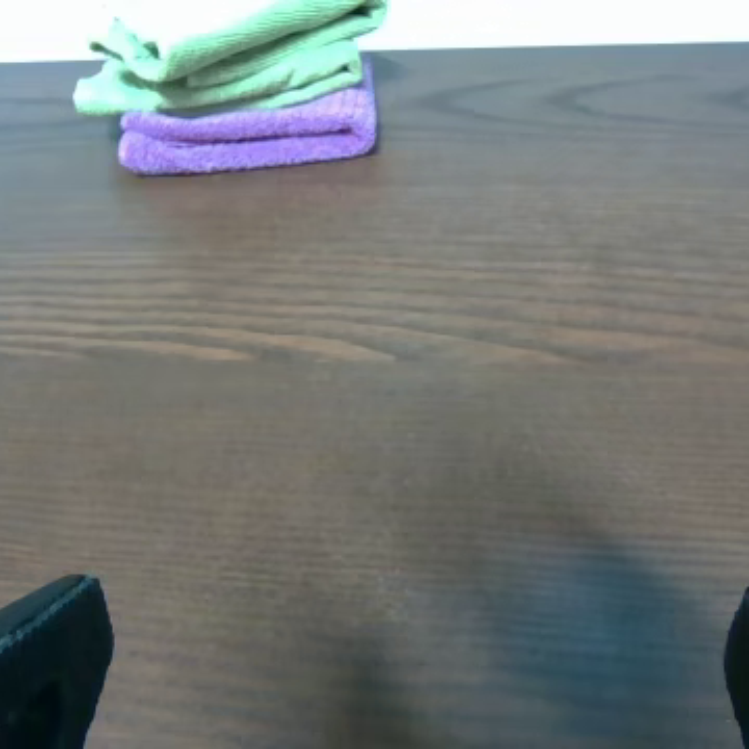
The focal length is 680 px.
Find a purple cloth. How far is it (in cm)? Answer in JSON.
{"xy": [317, 132], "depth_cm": 40.5}
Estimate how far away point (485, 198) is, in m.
0.373
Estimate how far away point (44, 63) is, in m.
0.558
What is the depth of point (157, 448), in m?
0.260
